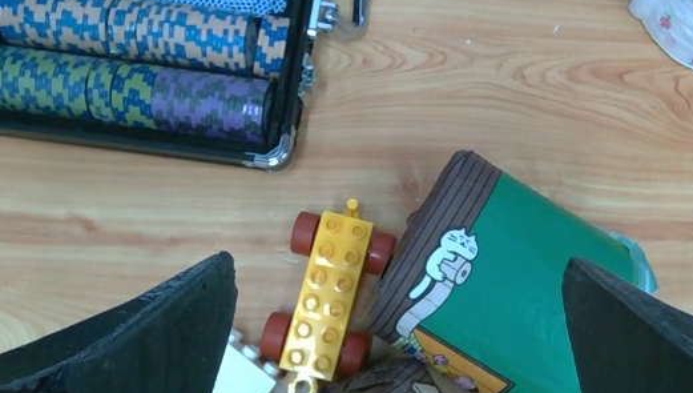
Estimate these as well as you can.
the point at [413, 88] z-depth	39.5 centimetres
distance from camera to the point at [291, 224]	37.9 centimetres
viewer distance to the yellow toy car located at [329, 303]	34.1 centimetres
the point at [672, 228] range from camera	36.5 centimetres
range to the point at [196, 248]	37.9 centimetres
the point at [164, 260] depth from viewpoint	37.9 centimetres
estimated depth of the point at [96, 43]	36.8 centimetres
